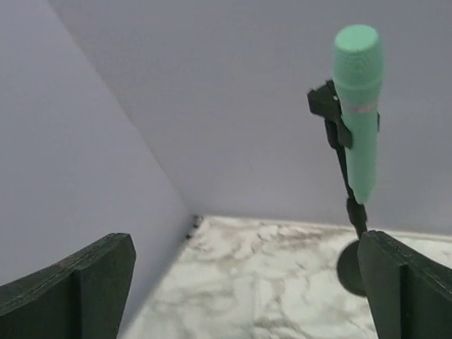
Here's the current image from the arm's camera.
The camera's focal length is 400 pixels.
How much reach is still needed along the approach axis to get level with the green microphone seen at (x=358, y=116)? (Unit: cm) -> 21.4 centimetres
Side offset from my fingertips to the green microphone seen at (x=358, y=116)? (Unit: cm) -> 9.9 centimetres right
